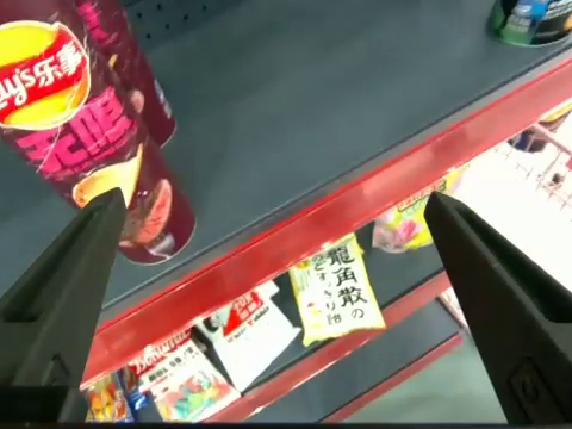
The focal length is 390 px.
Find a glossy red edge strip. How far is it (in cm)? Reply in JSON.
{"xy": [342, 212], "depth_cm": 30.2}
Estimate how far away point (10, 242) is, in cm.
34.4
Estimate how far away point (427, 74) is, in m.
0.334
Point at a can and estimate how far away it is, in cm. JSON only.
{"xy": [1, 48], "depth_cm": 15.0}
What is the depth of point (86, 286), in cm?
9.6
